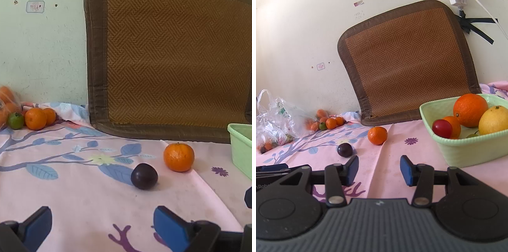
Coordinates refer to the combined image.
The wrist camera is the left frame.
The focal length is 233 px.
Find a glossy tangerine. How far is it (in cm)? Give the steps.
Position in the image: (178, 156)
Edges: (179, 143), (179, 172)
Size in the image = 172 - 143 = 29 px
Physical size ≈ 3.6 cm
Distance = focal length · physical size / size in the image = 233 · 3.6 / 29 = 28.9 cm
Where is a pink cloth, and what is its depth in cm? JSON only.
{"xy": [38, 192], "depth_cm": 22.2}
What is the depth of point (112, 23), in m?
0.370
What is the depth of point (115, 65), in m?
0.408
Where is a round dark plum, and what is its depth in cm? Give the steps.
Position in the image: (144, 176)
Edges: (133, 169), (155, 184)
Size in the image = √((155 - 133)² + (184 - 169)²) = 27 px
Physical size ≈ 2.9 cm
Distance = focal length · physical size / size in the image = 233 · 2.9 / 27 = 25.0 cm
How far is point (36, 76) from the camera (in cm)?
41.5
